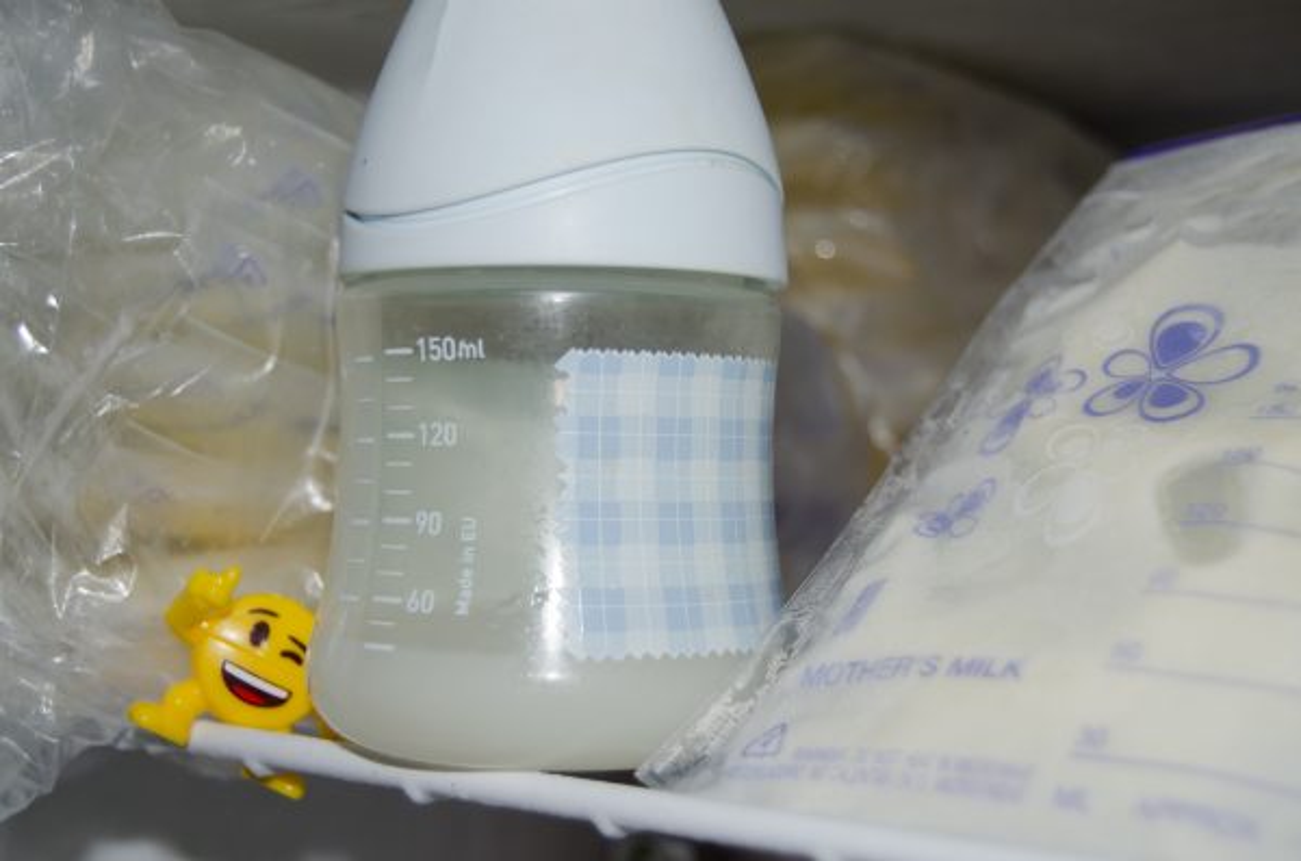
**Question:** I'd like the distance from the camera to the yellow emoji figure. Answer in m.
**Answer:** 0.33 meters

**Question:** how far between the transparent plastic bottle at <499, 515> and the blue plaid label at <666, 504>
Answer in m.
**Answer:** 0.02 meters

**Question:** How far is the transparent plastic bottle at <499, 515> from where the picture was taken, in m?
**Answer:** 0.31 meters

**Question:** Which has the larger distance to the camera, the surface at <1163, 48> or the surface at <757, 259>?
**Answer:** the surface at <1163, 48>

**Question:** At what distance from the camera does the blue plaid label appear, in m?
**Answer:** 0.31 meters

